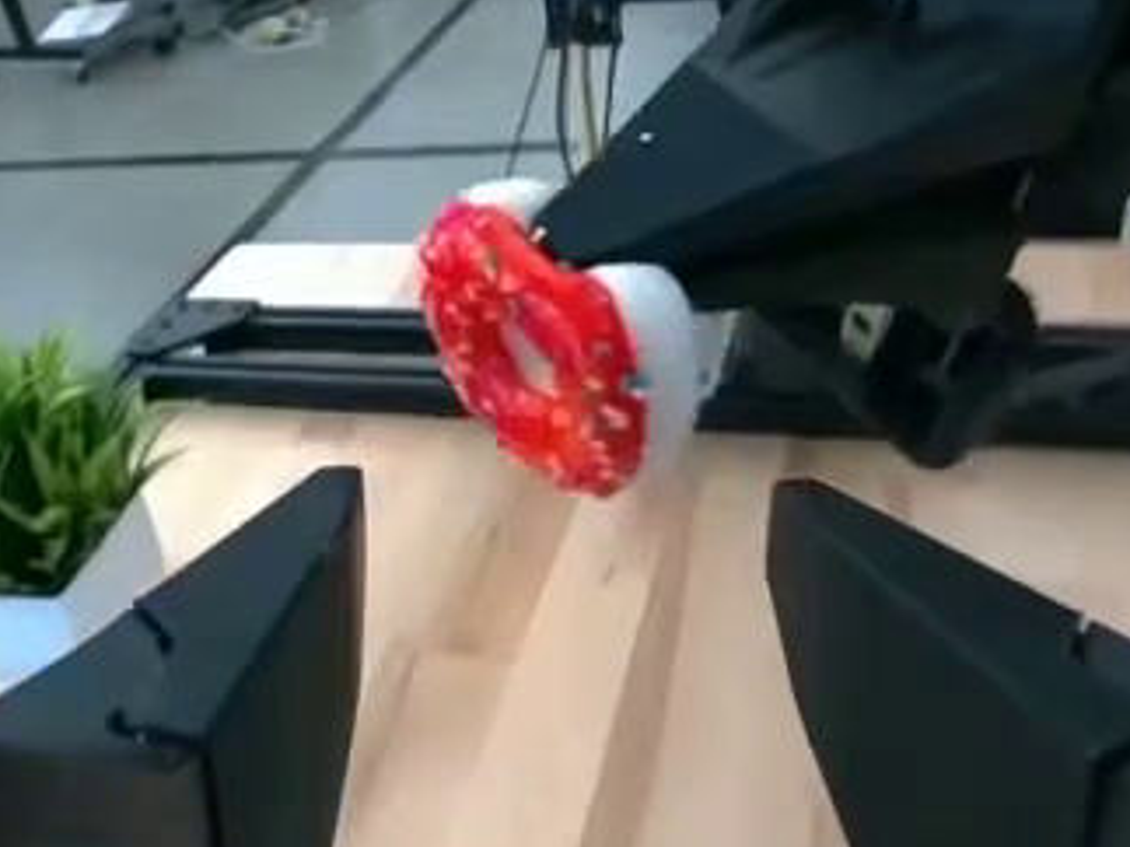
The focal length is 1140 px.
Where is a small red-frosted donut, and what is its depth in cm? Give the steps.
Location: (533, 351)
Endpoints: (418, 238), (683, 433)
Size in pixels = sqrt((683 - 418)^2 + (433 - 238)^2) = 329 px
Real size ≈ 4.7 cm
Depth = focal length * real size / size in pixels = 1140 * 4.7 / 329 = 16.3 cm
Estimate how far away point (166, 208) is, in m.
3.099
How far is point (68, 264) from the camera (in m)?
2.896
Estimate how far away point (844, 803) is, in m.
0.091
